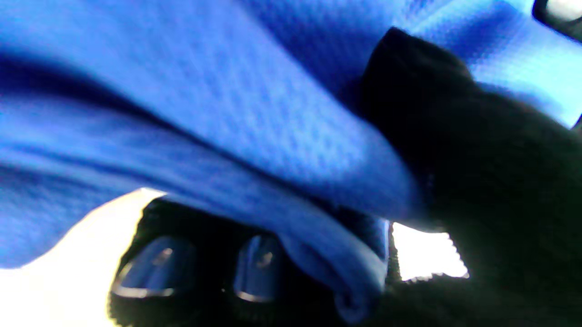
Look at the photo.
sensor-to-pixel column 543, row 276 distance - 4.7 cm.
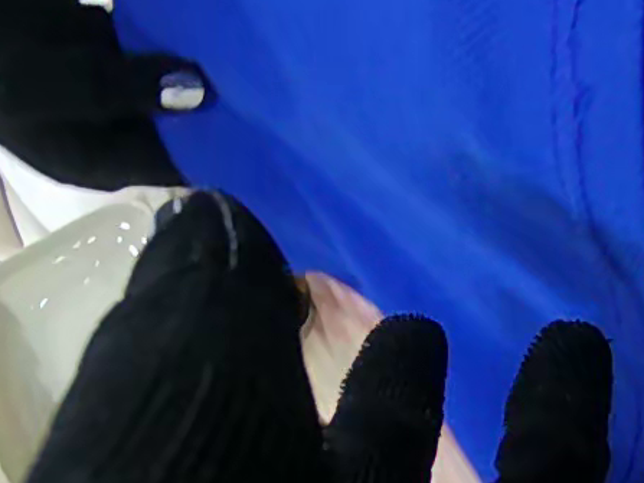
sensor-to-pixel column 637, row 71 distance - 11.9 cm.
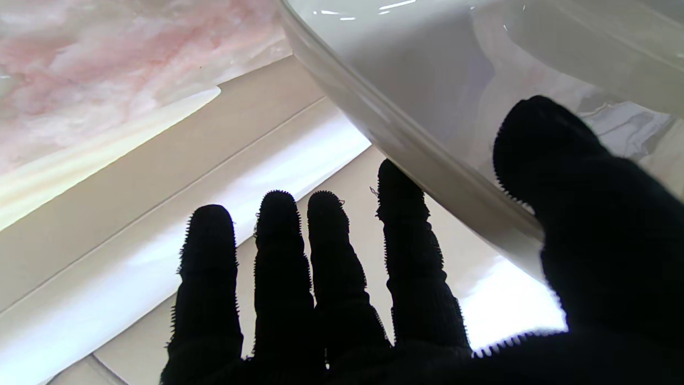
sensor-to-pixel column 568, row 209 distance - 5.9 cm.
